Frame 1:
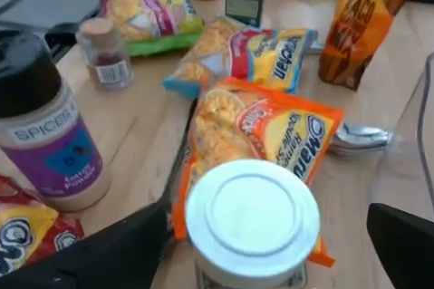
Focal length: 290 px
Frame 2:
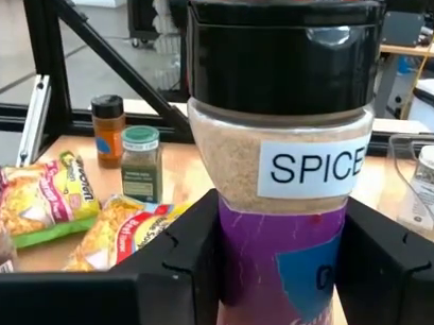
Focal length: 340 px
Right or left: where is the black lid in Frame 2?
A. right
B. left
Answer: A
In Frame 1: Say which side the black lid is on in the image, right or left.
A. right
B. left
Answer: B
